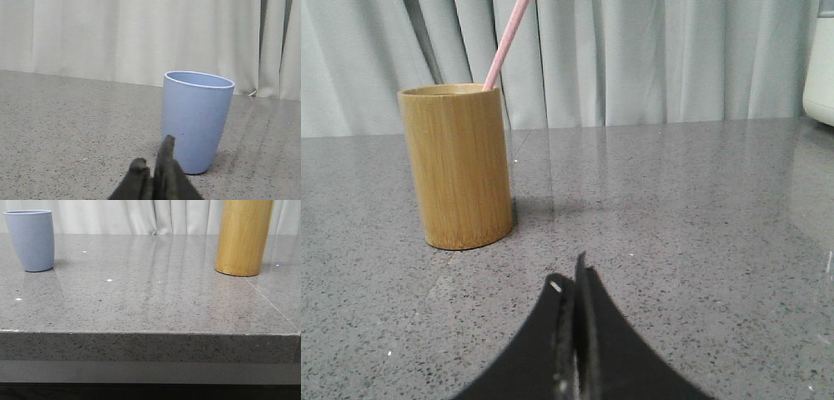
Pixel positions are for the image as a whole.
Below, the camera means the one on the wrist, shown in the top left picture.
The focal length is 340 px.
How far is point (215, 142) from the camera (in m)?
0.373
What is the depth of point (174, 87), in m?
0.354
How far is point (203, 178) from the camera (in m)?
0.377
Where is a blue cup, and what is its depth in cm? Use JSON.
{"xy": [197, 122], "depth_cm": 35.3}
